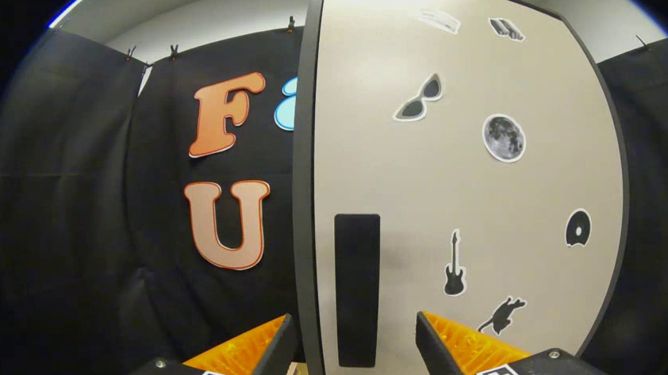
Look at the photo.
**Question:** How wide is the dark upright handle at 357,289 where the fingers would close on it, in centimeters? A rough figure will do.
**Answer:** 3 centimeters

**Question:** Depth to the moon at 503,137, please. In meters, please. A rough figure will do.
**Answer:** 0.18 meters

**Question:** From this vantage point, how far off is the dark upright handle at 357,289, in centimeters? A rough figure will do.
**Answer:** 17 centimeters

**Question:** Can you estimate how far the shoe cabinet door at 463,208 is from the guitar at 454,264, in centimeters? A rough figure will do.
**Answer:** 5 centimeters

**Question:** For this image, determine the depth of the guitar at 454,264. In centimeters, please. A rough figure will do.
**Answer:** 19 centimeters

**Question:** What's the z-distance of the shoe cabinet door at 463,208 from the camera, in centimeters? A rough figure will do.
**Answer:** 19 centimeters

